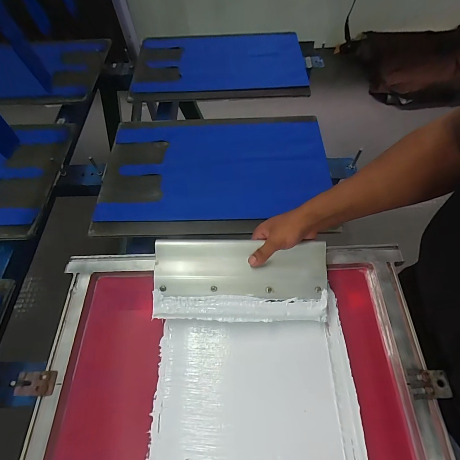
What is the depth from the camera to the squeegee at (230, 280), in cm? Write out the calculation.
Opposite edges: (153, 280), (327, 280)
Physical span across the line of sight ≈ 31.1 cm
Apparent span = 327 - 153 = 174 px
Focal length ≈ 280 px
Depth = focal length × physical span / apparent span = 280 × 31.1 / 174 = 50.0 cm
